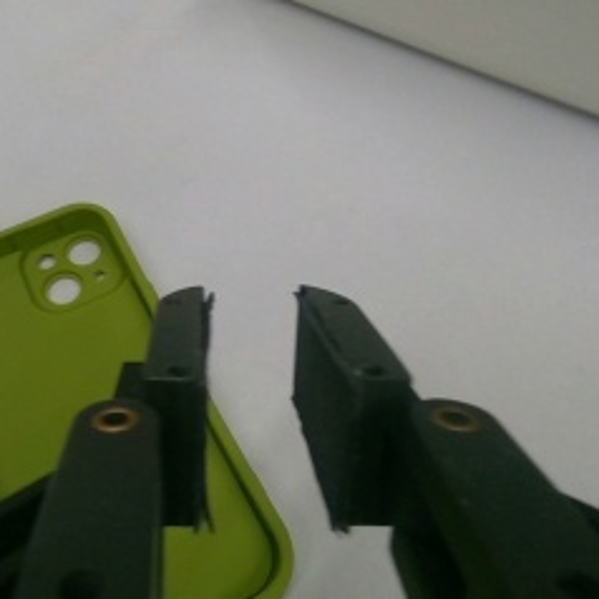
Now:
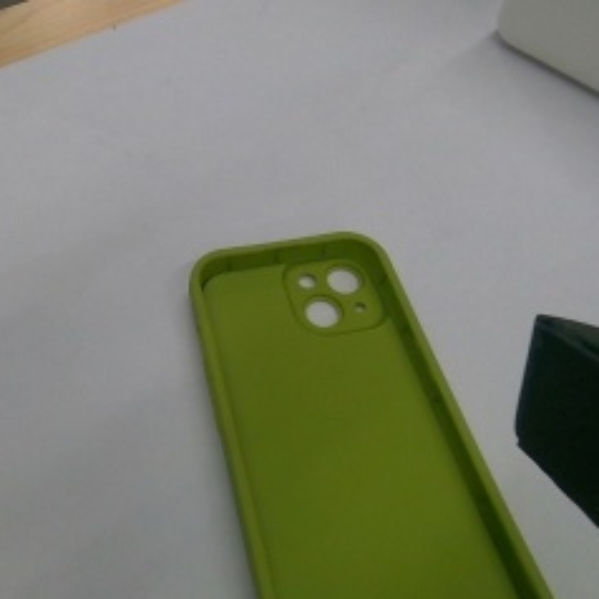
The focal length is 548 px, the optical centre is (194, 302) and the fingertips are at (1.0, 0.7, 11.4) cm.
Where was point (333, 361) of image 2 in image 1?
[73, 334]
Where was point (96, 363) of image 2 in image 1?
out of view
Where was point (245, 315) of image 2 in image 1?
out of view
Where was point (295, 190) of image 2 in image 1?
[34, 170]
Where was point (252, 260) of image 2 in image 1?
out of view
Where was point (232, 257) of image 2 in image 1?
out of view
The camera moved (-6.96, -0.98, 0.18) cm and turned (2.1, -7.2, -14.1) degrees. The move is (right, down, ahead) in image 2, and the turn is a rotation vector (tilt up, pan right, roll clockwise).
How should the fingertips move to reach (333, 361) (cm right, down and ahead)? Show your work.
Same point in image 1: (73, 334)
Lens distortion: small
With the camera's turn undone = (73, 334) rotated by (-2.1, 7.2, 14.1) degrees = (136, 332)
Parallax in x = 136 - 333 = -197 px
Pixels from centre = 136 - 194 = -58 px
Depth = (focal length * move right - pixels from centre * move ahead) / parallax = (548 * (-6.96) - (-58) * 0.18) / (-197) = (-3814.08 - (-10.44)) / (-197) = -3803.64 / (-197) = 19.3 cm
Right of the camera = (x - centre x) * depth / focal length = (333 - 194) * 19.3 / 548 = 4.9 cm
Down from the camera = (y - centre y) * depth / focal length = (361 - 302) * 19.3 / 548 = 2.1 cm
Offset = (right, down, depth) - fingertips = (4.9, 2.1, 19.3) - (1.0, 0.7, 11.4) = (3.9, 1.4, 7.9) cm
Would the fingertips close on that exact spot? no
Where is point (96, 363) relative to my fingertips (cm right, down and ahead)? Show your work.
Same point in image 1: out of view, so can't triangulate
Estimated depth ~ 19.6 cm
Right of the camera = (x - centre x) * depth / focal length = (96 - 194) * 19.6 / 548 = -3.5 cm
Down from the camera = (y - centre y) * depth / focal length = (363 - 302) * 19.6 / 548 = 2.2 cm
Offset = (right, down, depth) - fingertips = (-3.5, 2.2, 19.6) - (1.0, 0.7, 11.4) = (-4.5, 1.5, 8.2) cm
Would the fingertips close on that exact spot? no
